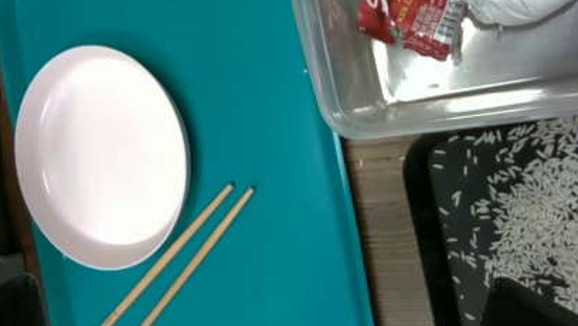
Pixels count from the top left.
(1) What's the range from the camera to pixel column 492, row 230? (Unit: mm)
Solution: 292
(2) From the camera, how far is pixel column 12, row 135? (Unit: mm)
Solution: 436
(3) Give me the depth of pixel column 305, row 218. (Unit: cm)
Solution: 33.8
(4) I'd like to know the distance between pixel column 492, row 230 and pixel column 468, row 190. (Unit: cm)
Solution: 2.8
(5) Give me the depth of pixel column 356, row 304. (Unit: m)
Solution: 0.332
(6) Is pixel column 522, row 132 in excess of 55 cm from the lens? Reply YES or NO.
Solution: NO.
